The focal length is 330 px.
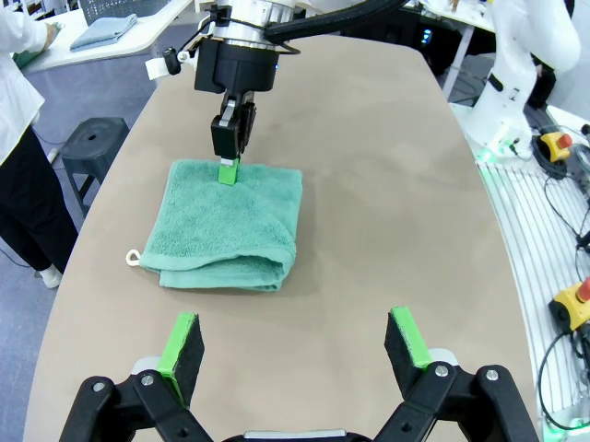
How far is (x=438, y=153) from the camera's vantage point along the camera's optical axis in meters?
0.52

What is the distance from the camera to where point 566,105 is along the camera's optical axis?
2.04m

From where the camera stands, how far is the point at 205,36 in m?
0.34

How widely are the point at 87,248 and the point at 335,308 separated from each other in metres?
0.32

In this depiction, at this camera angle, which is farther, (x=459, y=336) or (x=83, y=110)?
(x=83, y=110)

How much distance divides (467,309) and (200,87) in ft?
1.37

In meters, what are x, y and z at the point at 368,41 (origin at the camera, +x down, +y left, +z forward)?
(-0.481, -0.194, 0.764)

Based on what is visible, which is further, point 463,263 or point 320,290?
point 463,263

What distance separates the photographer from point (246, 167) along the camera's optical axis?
0.45m

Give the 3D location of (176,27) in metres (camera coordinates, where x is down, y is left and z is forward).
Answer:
(-2.011, 1.179, 2.808)

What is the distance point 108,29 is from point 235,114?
78.9cm

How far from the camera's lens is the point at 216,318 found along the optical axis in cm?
34.3

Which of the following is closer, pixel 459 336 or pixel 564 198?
pixel 459 336

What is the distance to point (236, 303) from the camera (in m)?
0.35

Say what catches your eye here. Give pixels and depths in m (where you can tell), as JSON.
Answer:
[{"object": "stool", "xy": [93, 142], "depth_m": 1.170}, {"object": "pale blue-grey towel", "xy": [104, 31], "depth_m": 0.757}, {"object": "perforated basket", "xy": [115, 8]}, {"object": "mint green towel", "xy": [231, 226], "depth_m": 0.398}]

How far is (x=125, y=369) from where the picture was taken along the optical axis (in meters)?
0.30

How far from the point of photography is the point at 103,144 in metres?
1.16

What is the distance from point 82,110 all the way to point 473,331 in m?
2.56
